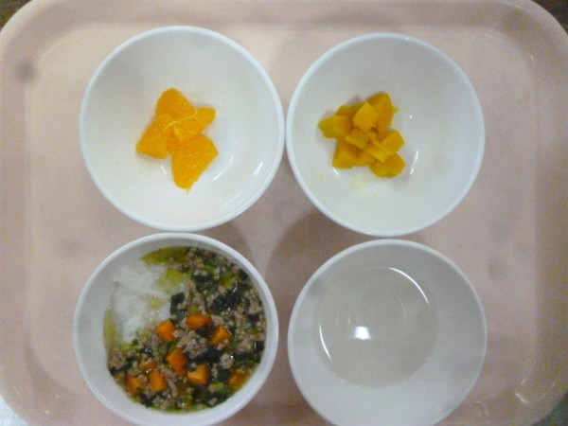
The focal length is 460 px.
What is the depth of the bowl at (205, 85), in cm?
29.8
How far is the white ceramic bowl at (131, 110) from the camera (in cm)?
29.8
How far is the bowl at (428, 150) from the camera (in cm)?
30.2
